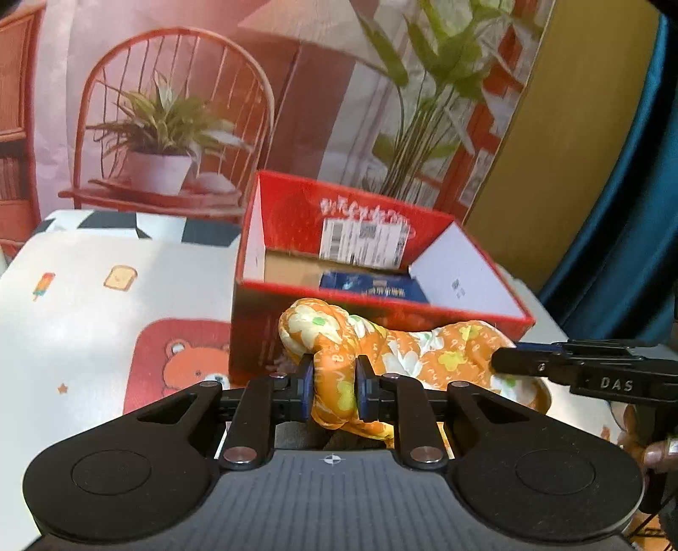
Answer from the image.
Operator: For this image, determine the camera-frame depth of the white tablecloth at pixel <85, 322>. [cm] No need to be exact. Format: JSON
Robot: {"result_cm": 27}
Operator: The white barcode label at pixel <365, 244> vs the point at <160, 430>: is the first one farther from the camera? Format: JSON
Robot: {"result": true}
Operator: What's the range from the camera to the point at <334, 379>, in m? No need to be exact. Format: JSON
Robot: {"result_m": 0.13}
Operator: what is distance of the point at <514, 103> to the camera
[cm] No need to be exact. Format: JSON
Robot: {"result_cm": 55}
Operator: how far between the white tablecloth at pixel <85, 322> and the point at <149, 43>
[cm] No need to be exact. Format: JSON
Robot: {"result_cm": 48}
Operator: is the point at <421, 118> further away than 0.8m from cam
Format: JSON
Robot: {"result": false}
